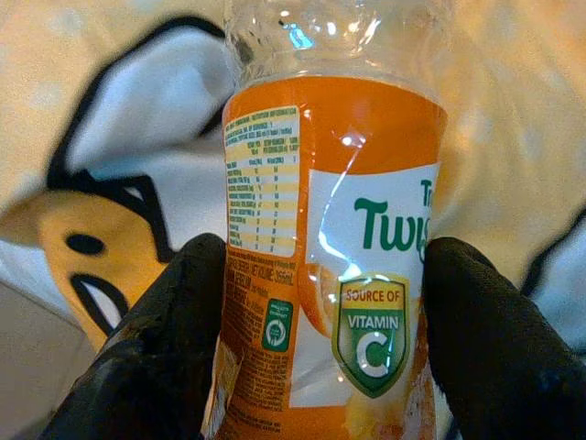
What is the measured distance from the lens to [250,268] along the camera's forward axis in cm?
8.1

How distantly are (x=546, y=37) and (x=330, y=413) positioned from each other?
0.501 ft

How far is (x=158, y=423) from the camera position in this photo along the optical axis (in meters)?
0.061

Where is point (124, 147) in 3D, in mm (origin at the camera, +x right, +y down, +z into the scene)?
(-56, -24, 123)

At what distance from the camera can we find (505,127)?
0.133m

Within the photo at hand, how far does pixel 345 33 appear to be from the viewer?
0.080 m

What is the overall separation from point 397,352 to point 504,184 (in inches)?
3.44

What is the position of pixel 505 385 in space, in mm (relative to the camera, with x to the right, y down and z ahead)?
(36, 28, 63)

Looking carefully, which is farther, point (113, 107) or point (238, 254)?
point (113, 107)

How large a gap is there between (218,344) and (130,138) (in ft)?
0.250

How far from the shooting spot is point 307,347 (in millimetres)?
74

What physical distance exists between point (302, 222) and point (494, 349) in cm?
4.2

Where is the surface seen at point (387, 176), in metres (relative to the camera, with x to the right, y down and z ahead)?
(0.019, -0.008, 0.075)

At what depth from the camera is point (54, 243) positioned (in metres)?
0.134

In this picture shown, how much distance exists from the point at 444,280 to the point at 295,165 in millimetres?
42

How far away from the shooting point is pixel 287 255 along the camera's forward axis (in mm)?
76

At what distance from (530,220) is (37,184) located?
16.6 cm

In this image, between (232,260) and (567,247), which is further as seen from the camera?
(567,247)

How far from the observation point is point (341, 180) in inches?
2.92

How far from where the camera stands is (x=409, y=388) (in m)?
0.079
